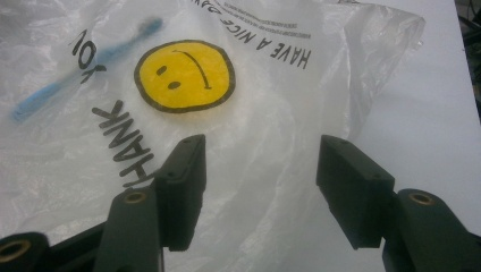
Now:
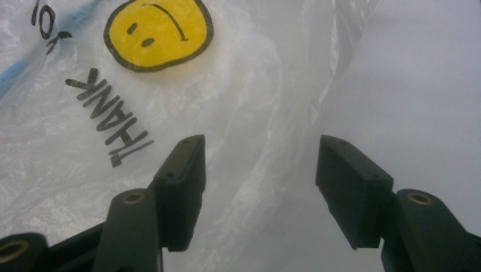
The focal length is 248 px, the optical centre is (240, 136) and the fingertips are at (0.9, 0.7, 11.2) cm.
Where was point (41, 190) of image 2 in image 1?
[51, 213]
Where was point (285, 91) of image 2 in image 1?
[296, 151]
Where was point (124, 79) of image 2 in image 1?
[146, 115]
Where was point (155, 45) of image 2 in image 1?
[181, 89]
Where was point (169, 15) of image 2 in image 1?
[197, 64]
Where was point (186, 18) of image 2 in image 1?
[212, 69]
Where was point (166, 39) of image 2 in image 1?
[191, 84]
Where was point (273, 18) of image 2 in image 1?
[291, 82]
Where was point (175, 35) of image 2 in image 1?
[200, 83]
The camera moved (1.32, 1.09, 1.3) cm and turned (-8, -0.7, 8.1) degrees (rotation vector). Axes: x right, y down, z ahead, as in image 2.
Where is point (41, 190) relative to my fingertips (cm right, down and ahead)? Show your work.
In image 1: (51, 213)
Lens distortion: small
Without the rotation = (51, 213) rotated by (8, 0.7, -8.1) degrees = (73, 200)
Disparity in x = 73 − 41 = 32 px
Pixels from centre = 73 − 240 = -167 px
Depth = (focal length × move right − pixels from centre × move ahead) / disparity = (248 × 1.32 − (-167) × 1.3) / 32 = (327.36 − (-217.1)) / 32 = 544.46 / 32 = 17.0 cm
Right of the camera ≈ -13.8 cm
Down from the camera ≈ 3.8 cm
Offset = (right, down, depth) − fingertips = (-13.8, 3.8, 17.0) − (0.9, 0.7, 11.2) = (-14.7, 3.1, 5.8) cm
Would the fingertips close on that exact spot? no
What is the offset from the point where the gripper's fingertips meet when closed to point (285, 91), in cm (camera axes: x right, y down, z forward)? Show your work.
In image 1: (296, 151)
Lens distortion: small
Without the rotation = (296, 151) rotated by (8, 0.7, -8.1) degrees = (299, 108)
Disparity in y = 108 − 91 = 17 px
Pixels from centre = 108 − 136 = -28 px
Depth = (focal length × move down − pixels from centre × move ahead) / disparity = (248 × 1.09 − (-28) × 1.3) / 17 = (270.32 − (-36.4)) / 17 = 306.72 / 17 = 18.0 cm
Right of the camera = (x − centre x) × depth / focal length = (285 − 240) × 18.0 / 248 = 3.3 cm
Down from the camera = (y − centre y) × depth / focal length = (91 − 136) × 18.0 / 248 = -3.3 cm
Offset = (right, down, depth) − fingertips = (3.3, -3.3, 18.0) − (0.9, 0.7, 11.2) = (2.4, -4.0, 6.8) cm
Would the fingertips close on that exact spot? no
